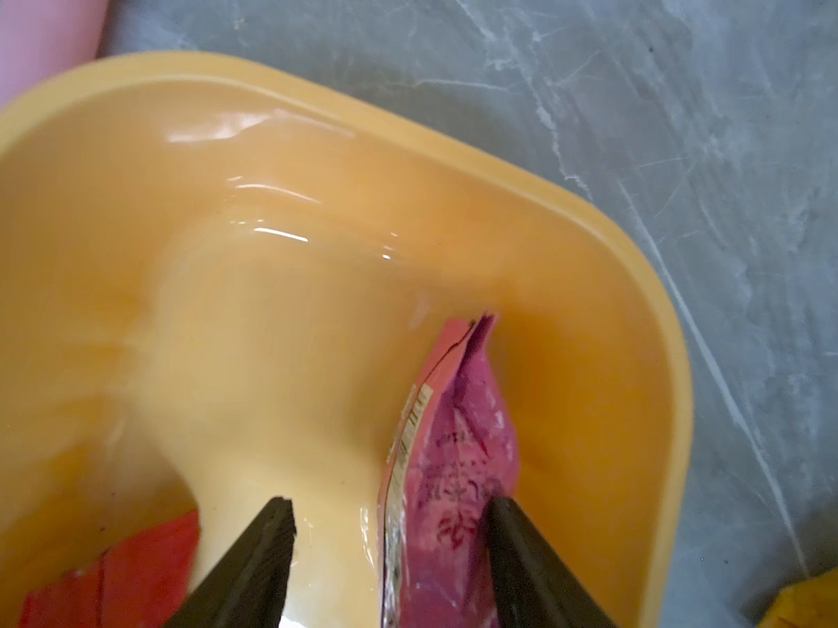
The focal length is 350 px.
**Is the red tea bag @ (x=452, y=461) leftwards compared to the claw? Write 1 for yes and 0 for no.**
0

